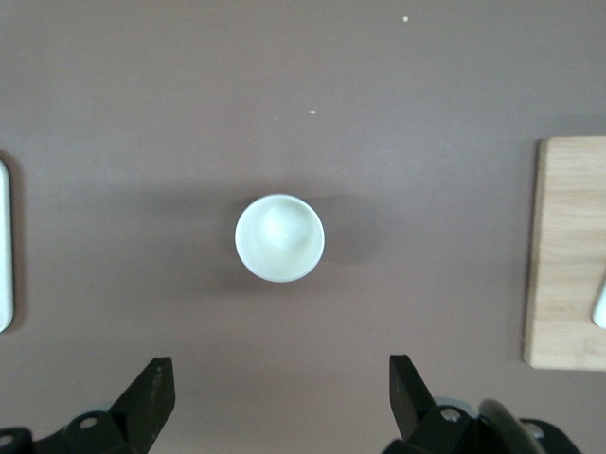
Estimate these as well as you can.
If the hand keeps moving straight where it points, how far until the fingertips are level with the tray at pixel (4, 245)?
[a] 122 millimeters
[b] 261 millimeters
[b]
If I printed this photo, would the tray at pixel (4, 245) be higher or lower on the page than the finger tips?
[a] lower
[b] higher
[b]
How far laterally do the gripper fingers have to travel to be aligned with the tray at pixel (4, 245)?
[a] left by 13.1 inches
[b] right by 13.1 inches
[a]
